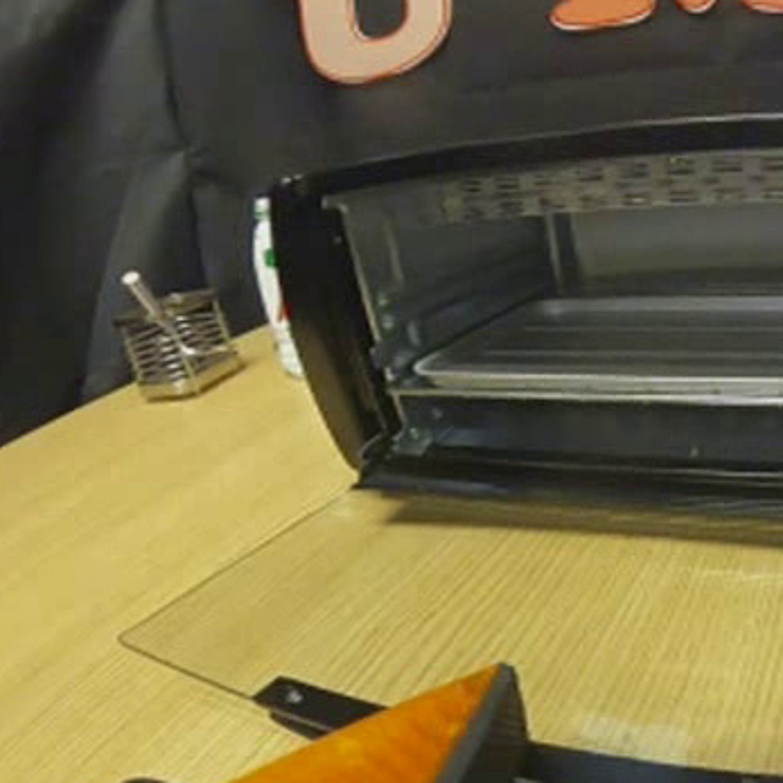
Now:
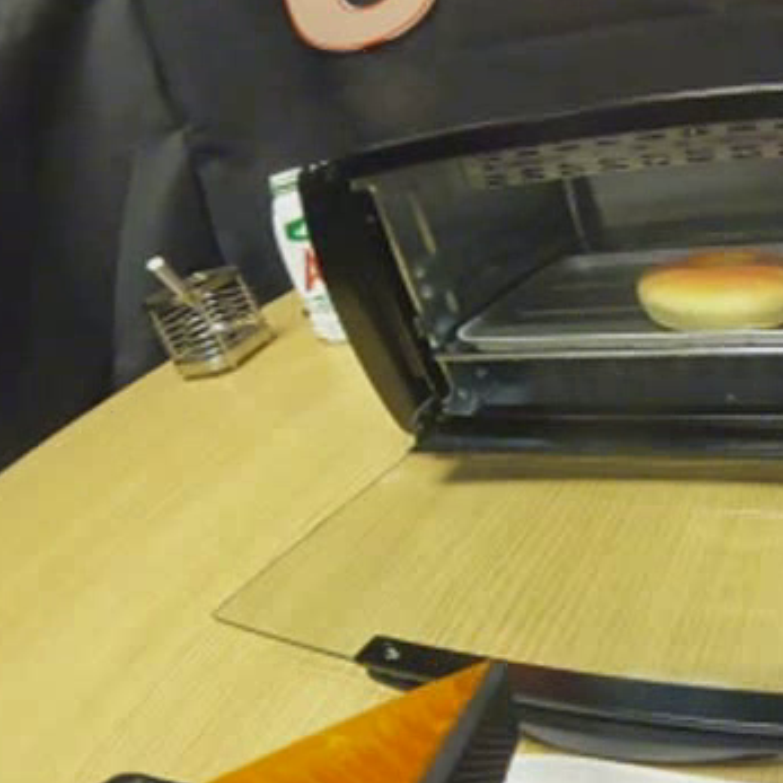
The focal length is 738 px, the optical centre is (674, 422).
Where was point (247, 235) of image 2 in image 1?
[232, 263]
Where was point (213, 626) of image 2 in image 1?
[119, 650]
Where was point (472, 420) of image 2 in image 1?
[421, 460]
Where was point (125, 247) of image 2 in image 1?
[111, 263]
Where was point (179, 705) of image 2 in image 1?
[79, 721]
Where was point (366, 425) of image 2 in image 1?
[315, 459]
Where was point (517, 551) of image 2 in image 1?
[453, 596]
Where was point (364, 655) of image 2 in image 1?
[264, 696]
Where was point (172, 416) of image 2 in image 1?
[127, 435]
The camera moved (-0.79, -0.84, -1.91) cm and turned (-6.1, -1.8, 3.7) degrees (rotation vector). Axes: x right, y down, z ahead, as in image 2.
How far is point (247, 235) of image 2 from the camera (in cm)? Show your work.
In image 1: (232, 263)
Lens distortion: too large to triangulate
Depth by eye ≈ 110.1 cm
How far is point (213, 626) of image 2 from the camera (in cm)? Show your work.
In image 1: (119, 650)
Lens distortion: too large to triangulate
Depth by eye ≈ 28.8 cm
